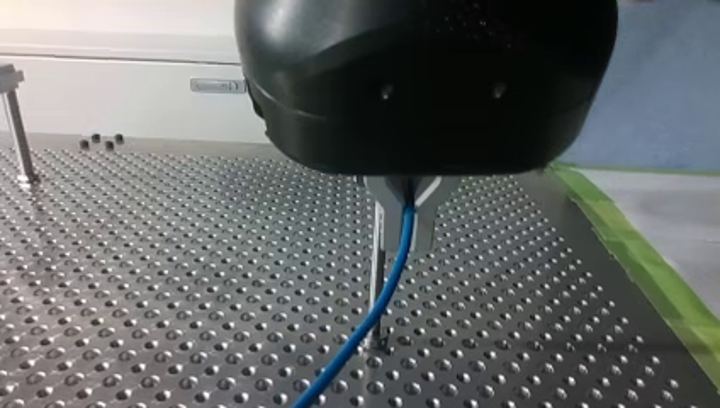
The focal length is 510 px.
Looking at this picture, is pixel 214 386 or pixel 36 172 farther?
pixel 36 172

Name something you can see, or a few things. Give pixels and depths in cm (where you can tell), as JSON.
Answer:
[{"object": "thin post", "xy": [376, 262], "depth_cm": 29.1}, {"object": "blue cable", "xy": [386, 294]}]

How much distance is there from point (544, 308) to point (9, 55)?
1.172 m

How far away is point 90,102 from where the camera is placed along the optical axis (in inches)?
43.13

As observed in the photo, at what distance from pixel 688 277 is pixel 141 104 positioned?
1.044 metres

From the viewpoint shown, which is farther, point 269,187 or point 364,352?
point 269,187

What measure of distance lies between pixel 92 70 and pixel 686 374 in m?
1.147

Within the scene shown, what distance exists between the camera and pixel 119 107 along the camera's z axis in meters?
1.101

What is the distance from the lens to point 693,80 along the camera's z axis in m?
0.883

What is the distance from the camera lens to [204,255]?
0.399m

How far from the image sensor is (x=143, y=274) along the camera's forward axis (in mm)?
371

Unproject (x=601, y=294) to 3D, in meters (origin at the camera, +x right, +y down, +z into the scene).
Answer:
(0.172, 0.054, 0.378)

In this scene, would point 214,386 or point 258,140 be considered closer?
point 214,386

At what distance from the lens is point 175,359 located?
0.293 m

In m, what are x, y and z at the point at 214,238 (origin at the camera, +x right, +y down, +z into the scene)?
(-0.124, 0.015, 0.425)

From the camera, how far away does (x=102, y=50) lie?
106.8cm

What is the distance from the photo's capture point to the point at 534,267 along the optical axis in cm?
41.0

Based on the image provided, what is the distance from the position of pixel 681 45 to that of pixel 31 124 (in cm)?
130.8
